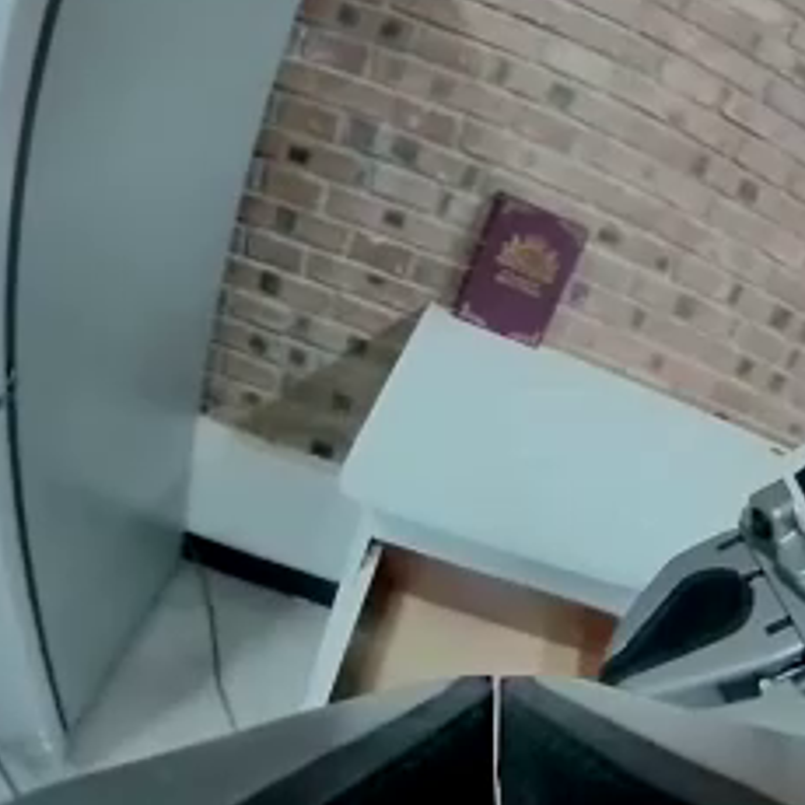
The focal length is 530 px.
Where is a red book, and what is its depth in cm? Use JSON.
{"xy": [523, 264], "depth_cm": 85.3}
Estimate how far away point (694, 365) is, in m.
0.983
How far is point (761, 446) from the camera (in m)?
0.985
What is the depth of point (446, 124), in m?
0.797
